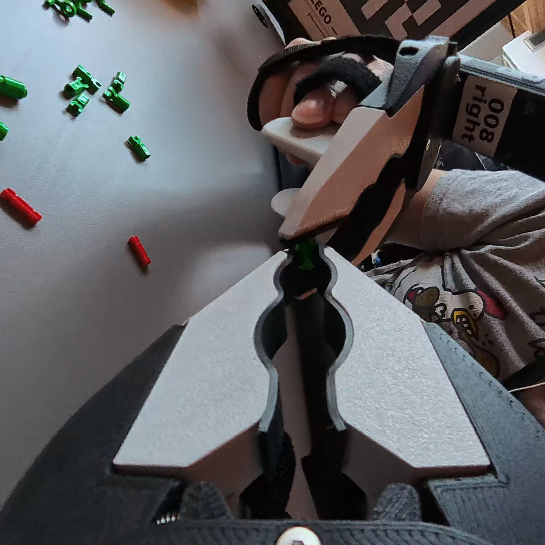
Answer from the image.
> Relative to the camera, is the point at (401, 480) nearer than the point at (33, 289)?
Yes.
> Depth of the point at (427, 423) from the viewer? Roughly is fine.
In camera coordinates, the point at (427, 423) has a depth of 67 millimetres.
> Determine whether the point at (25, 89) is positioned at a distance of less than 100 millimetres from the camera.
No.
